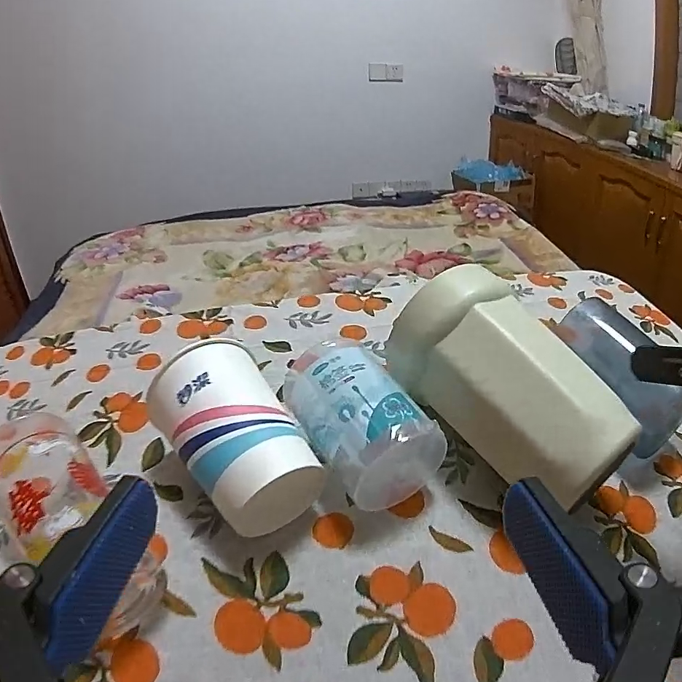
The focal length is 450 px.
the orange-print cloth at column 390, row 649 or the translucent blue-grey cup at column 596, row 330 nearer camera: The orange-print cloth
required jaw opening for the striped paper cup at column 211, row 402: 56 mm
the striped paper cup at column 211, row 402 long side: 103 mm
